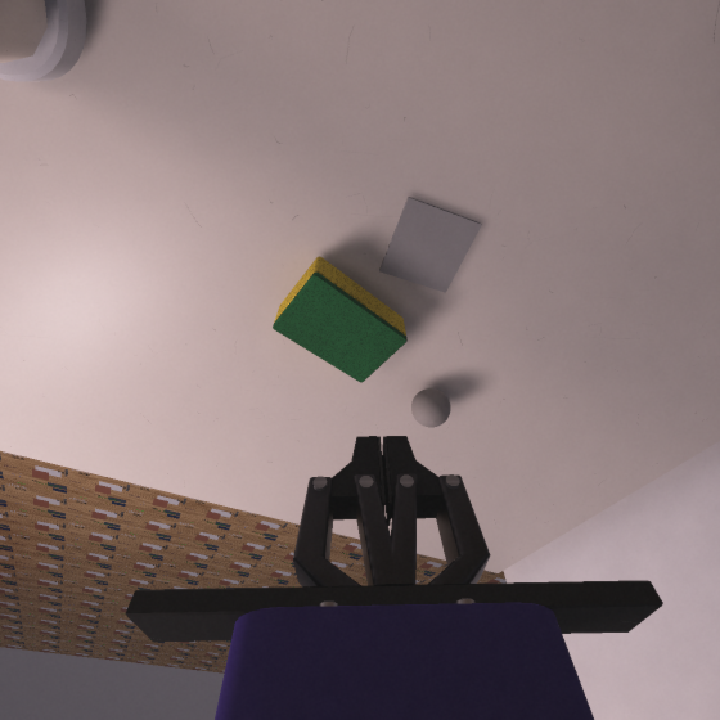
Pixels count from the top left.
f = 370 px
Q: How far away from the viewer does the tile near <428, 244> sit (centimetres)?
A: 29.3
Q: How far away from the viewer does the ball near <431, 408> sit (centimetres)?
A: 36.1
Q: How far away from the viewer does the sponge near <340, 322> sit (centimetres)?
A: 29.7
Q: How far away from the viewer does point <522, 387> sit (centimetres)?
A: 39.1
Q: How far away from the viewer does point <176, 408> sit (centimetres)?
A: 40.7
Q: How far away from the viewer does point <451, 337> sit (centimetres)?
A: 35.2
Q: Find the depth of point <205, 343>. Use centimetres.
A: 35.4
